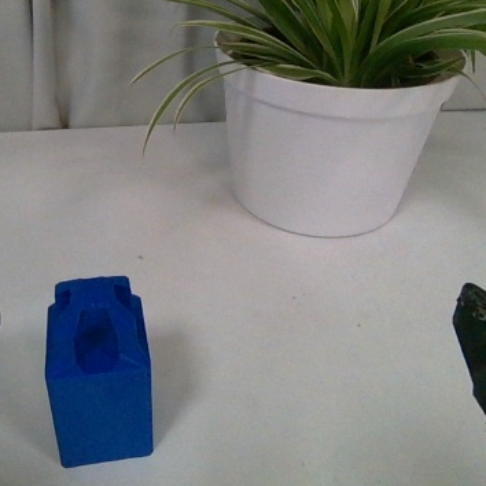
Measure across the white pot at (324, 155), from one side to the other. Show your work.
Real size ≈ 13.3 cm
Edges: (230, 151), (416, 158)
Size in the image = √((416 - 230)² + (158 - 151)²) = 186 px
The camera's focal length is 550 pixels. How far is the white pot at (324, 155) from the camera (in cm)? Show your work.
Distance = focal length · real size / size in the image = 550 · 13.3 / 186 = 39.3 cm
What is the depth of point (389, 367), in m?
0.308
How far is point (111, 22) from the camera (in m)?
0.503
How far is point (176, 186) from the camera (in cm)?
47.2
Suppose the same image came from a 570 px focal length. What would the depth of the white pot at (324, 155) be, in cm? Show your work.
Distance = focal length · real size / size in the image = 570 · 13.3 / 186 = 40.8 cm
